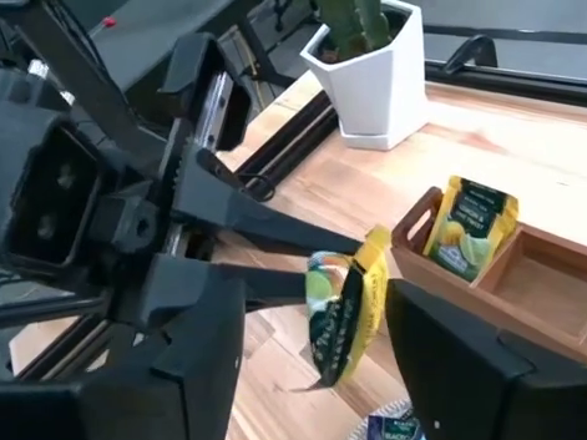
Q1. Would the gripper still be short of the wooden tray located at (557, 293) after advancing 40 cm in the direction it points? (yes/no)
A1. No

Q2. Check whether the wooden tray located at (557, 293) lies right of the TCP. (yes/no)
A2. Yes

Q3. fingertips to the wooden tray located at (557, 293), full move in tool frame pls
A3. Right: 21.6 cm, then down: 11.4 cm, then forward: 19.6 cm

